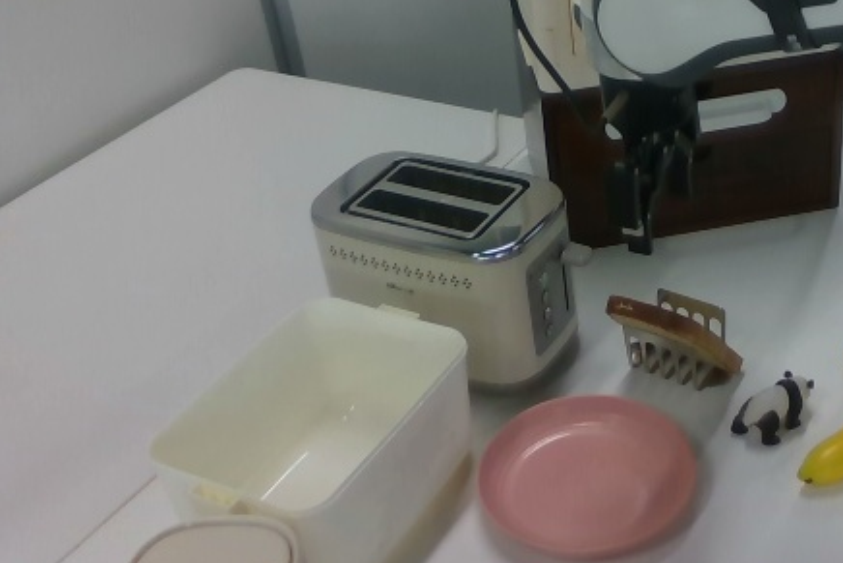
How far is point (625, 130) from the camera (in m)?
0.955
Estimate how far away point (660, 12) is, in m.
0.744
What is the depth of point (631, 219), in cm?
96.0
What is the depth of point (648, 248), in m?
1.005
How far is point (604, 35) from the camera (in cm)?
78.3
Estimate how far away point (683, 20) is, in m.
0.741
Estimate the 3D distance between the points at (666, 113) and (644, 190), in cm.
7.3
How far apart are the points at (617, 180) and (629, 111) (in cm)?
5.6
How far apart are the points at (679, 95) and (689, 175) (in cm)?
13.6
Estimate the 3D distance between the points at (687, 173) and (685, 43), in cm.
31.9
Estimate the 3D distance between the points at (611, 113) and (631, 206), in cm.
7.7
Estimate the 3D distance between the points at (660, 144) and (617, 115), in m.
0.049
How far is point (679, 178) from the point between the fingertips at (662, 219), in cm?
4.6
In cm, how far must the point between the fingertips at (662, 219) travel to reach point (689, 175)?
4.9
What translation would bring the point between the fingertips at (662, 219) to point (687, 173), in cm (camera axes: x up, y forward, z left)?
4.2, 1.3, -2.4
